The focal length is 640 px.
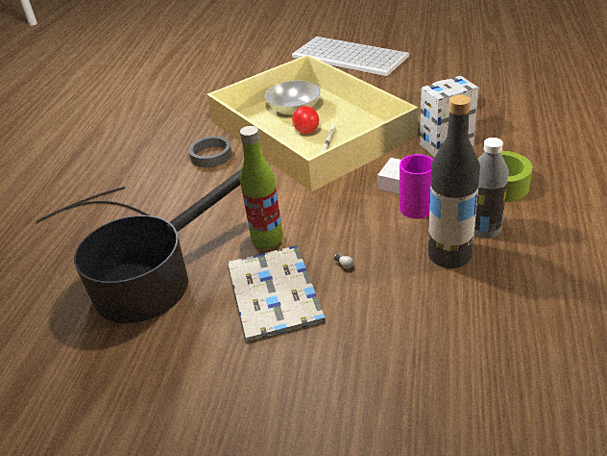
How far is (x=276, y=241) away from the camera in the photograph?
3.865 feet

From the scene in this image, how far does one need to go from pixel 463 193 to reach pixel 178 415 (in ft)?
1.768

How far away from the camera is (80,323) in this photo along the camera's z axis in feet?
3.527

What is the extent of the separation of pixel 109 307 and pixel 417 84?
0.973m

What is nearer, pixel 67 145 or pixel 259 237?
pixel 259 237

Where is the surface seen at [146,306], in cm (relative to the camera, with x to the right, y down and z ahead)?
(-25.4, 12.7, 104.8)

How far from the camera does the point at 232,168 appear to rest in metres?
1.398

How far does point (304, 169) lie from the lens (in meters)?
1.286

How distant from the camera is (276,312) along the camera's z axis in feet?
3.403

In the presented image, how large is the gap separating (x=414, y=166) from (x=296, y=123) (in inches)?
13.89

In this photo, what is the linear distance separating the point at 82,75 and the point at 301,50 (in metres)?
0.629

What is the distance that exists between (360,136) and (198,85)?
0.612 metres

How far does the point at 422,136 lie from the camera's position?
137.9 centimetres

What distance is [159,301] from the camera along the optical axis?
1057mm

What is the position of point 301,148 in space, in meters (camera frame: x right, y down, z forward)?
(-0.005, -0.177, 1.431)

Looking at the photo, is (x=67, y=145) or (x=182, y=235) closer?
(x=182, y=235)

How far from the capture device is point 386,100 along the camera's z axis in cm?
145.2

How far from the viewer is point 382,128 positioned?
1.345 meters

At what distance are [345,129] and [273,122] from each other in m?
0.179

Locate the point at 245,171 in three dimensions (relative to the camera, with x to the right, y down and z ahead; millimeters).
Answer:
(-98, -96, 1091)
